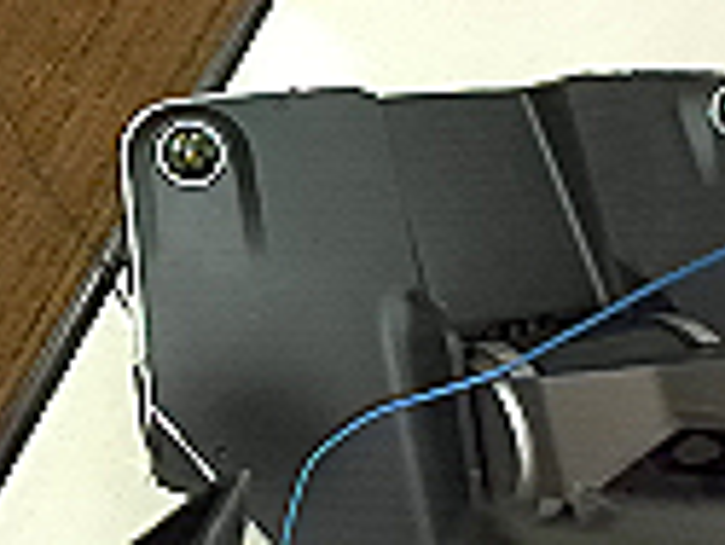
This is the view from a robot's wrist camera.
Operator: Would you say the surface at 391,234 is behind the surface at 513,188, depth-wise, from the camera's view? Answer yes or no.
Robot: No
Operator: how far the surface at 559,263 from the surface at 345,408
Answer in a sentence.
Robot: The straight-line distance between the surface at 559,263 and the surface at 345,408 is 26.7 centimetres.
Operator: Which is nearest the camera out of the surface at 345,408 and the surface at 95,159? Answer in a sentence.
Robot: Between the surface at 345,408 and the surface at 95,159, the one more in the foreground is the surface at 345,408.
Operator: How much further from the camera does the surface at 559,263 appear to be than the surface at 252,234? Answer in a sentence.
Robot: From the camera, the surface at 559,263 is more distant than the surface at 252,234 by 11.1 centimetres.
